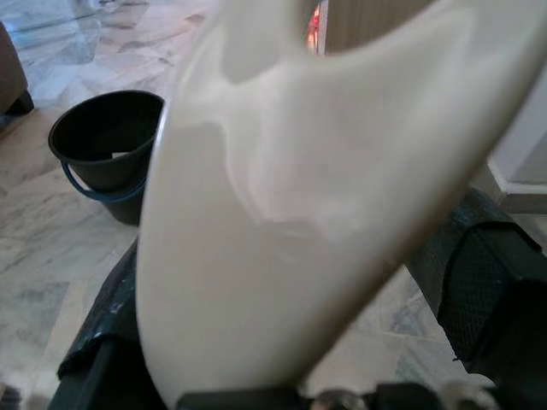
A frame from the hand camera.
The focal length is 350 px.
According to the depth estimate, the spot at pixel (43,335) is 81.1 cm from the camera.
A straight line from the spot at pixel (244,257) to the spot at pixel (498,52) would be 6.3 cm long.
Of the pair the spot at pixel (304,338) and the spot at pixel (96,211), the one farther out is the spot at pixel (96,211).
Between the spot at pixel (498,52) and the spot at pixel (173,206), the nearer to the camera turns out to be the spot at pixel (498,52).
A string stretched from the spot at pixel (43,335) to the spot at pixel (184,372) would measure 94.4 cm.
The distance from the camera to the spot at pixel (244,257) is 7.5 cm.
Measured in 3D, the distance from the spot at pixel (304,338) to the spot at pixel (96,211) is 109.8 cm.
